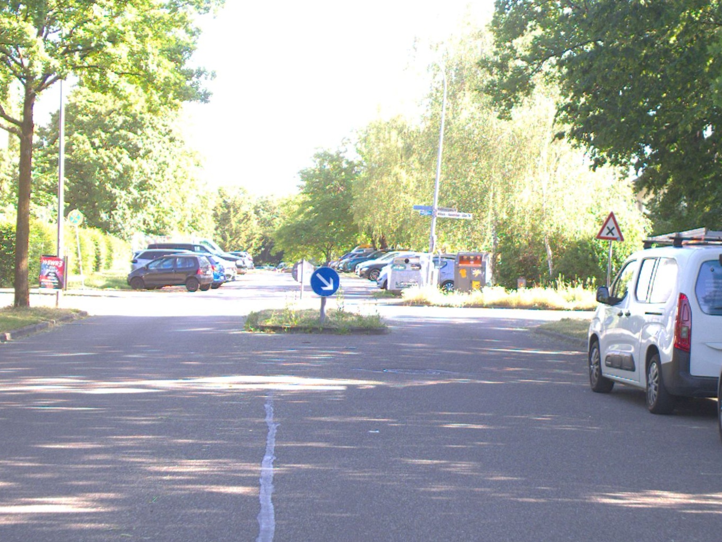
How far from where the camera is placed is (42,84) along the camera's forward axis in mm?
42810

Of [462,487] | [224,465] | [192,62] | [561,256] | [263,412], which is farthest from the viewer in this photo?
[561,256]

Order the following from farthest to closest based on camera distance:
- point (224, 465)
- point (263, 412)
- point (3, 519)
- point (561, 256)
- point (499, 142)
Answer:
point (499, 142), point (561, 256), point (263, 412), point (224, 465), point (3, 519)

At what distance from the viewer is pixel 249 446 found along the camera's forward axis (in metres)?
14.8

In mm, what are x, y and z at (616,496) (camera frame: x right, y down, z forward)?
(1718, 1501, 12201)

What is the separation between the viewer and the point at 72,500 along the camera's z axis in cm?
1149

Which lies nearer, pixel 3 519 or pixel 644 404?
pixel 3 519

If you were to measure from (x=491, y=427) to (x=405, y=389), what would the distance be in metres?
4.50

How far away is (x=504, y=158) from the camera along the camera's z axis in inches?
2732

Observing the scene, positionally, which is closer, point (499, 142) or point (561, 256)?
point (561, 256)

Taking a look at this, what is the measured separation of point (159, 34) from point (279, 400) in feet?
74.3

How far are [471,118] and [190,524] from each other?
62776 millimetres

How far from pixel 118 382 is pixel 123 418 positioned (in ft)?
16.2

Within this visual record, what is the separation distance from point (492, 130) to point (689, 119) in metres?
46.0

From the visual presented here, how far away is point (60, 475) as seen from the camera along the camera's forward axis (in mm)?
12869

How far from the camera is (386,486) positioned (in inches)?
492

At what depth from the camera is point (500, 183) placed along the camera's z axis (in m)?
75.0

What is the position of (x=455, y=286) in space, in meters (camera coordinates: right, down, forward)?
(3.40, 0.55, 65.51)

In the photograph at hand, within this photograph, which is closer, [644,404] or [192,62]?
[644,404]

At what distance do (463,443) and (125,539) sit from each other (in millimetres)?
5794

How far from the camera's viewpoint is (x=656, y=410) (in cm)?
1949

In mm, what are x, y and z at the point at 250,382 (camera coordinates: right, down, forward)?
(-1344, 1349, 22195)

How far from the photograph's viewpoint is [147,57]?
40743 mm
